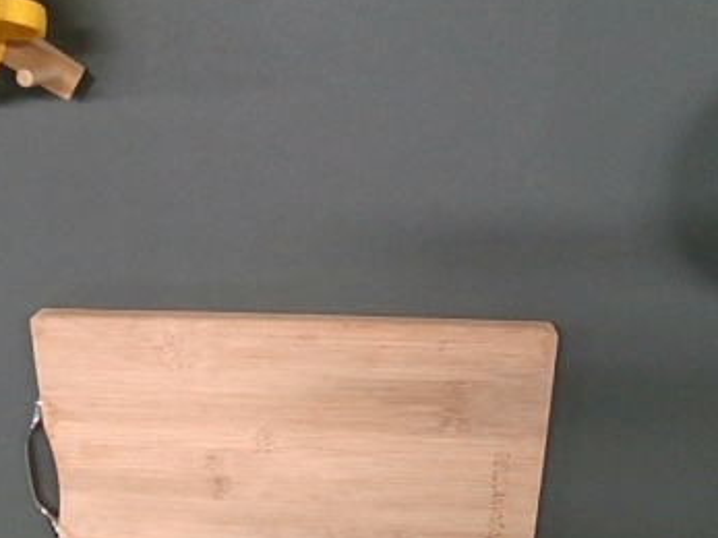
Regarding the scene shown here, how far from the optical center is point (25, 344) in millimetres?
516

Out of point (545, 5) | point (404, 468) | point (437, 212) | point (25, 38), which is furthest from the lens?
point (404, 468)

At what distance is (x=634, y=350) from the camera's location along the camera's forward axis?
19.95 inches

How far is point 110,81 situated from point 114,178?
0.057 meters

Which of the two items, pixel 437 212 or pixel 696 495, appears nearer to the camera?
pixel 437 212

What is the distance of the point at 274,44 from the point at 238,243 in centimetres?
11.8

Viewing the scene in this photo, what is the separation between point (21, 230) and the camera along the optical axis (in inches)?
19.49

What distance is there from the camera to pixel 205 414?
1.682ft

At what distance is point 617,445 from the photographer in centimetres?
52.4

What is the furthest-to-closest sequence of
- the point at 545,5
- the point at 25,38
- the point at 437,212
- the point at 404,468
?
the point at 404,468 > the point at 437,212 > the point at 545,5 > the point at 25,38

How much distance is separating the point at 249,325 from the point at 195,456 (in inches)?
3.99

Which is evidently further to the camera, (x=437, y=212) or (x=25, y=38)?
(x=437, y=212)

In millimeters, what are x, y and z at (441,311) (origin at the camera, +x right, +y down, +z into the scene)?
(50, 27, 502)

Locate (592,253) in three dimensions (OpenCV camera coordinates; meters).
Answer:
(0.138, -0.008, 0.491)

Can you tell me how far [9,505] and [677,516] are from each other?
465 millimetres

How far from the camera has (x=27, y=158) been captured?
483 mm

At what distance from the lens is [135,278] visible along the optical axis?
1.645 ft

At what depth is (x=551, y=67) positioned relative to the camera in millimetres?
464

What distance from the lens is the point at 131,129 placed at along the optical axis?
1.565ft

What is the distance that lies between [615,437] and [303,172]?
262 mm

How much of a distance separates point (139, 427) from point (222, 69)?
234mm

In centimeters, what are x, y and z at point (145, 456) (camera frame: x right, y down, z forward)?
(-14.4, 12.6, 52.3)

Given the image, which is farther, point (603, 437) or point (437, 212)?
point (603, 437)
